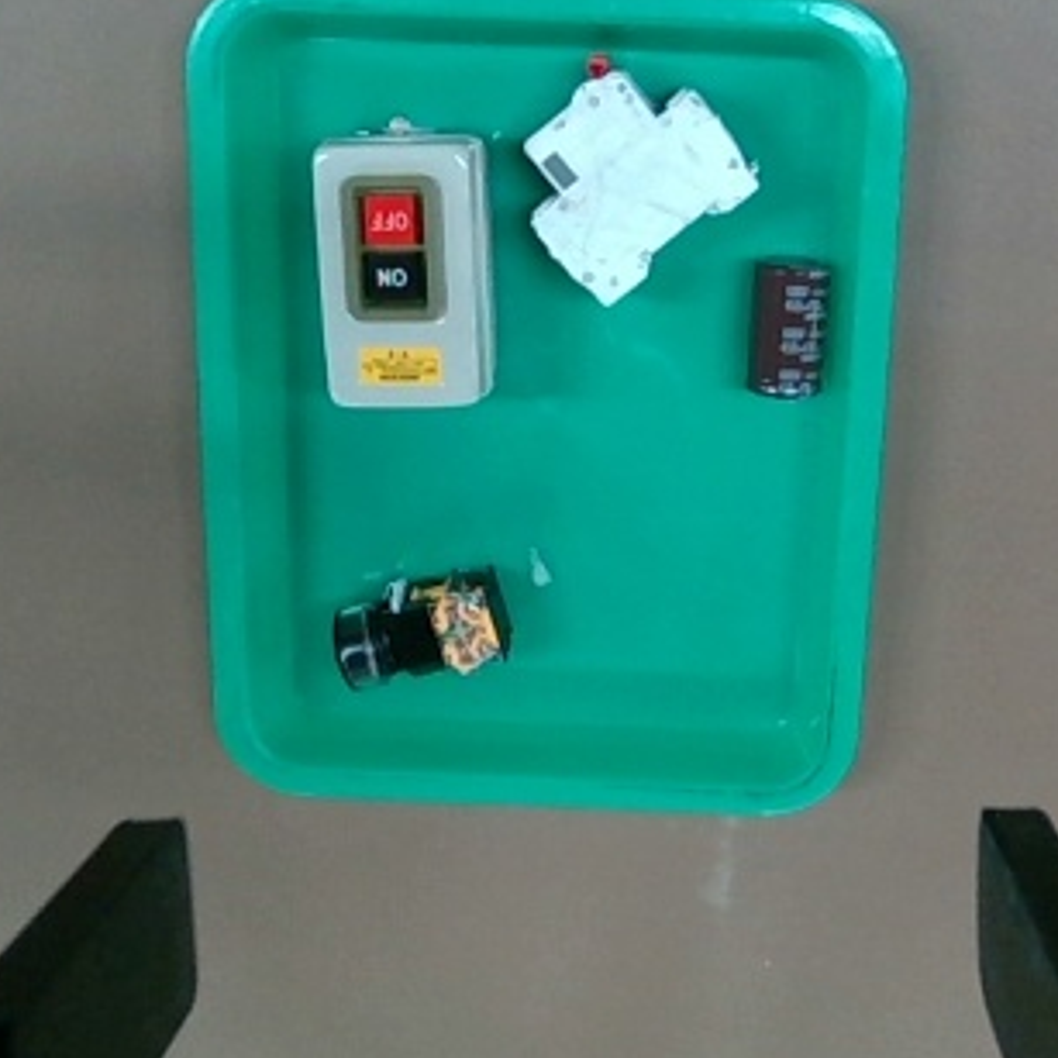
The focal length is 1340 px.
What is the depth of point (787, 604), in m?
0.559
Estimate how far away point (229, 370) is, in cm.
50.8
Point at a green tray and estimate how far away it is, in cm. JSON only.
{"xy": [701, 518], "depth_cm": 55.1}
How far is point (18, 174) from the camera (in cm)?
52.0
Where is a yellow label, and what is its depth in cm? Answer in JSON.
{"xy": [401, 370], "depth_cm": 48.7}
